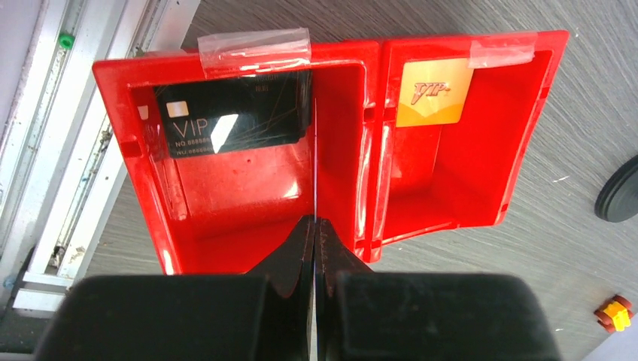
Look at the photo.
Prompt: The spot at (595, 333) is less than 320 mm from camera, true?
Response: no

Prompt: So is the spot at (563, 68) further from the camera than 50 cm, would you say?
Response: no

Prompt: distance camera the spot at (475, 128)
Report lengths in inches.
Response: 9.8 in

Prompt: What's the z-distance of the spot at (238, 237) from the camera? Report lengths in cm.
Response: 26.5 cm

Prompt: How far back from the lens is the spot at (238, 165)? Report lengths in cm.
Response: 23.9 cm

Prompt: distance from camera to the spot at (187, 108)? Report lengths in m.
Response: 0.192 m

